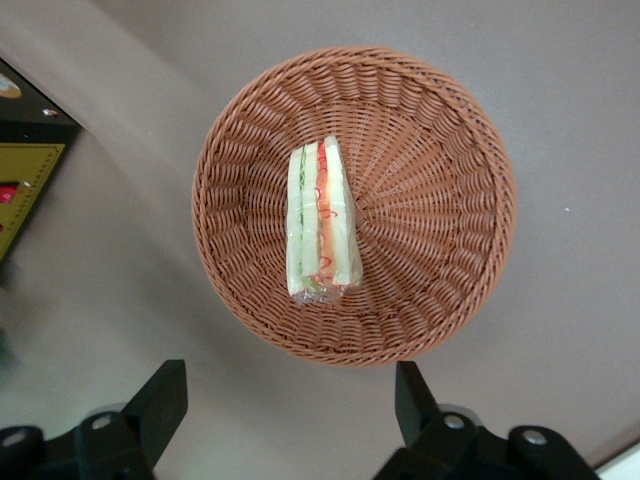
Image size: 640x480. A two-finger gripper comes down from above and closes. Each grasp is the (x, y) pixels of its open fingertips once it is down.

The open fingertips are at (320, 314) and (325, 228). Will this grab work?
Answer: No

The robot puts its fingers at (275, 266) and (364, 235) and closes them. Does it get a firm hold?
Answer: Yes

